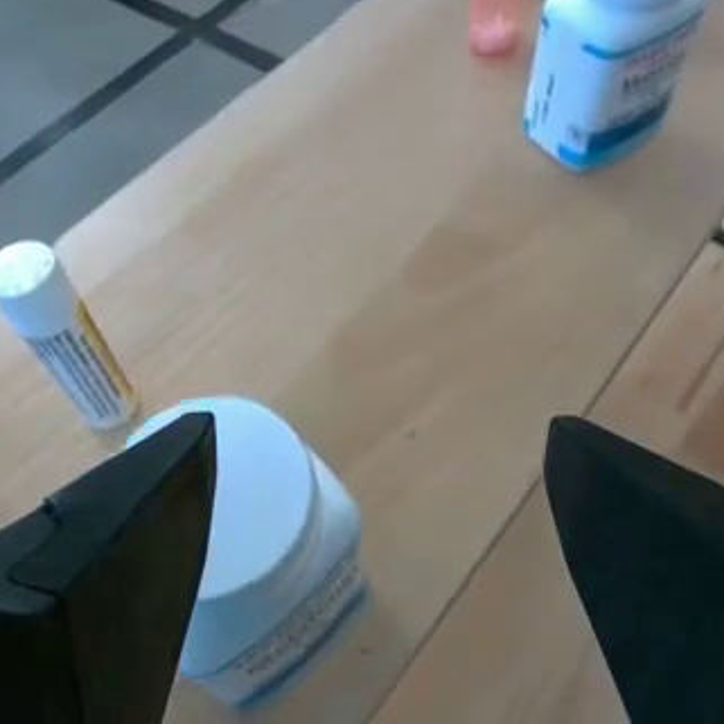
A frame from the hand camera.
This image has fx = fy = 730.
**Is the breadth of the thin yellow-labelled vial at (25, 280) smaller than 0.03 meters? Write 1 for yes and 0 for no.**
1

**What's the camera depth reading for the thin yellow-labelled vial at (25, 280)? Give it in metres. Leave out the unit.**
0.180

**What is the direct line distance between the thin yellow-labelled vial at (25, 280) and the white bottle at (623, 12)? Give it in metres. Leave out the unit.**
0.199

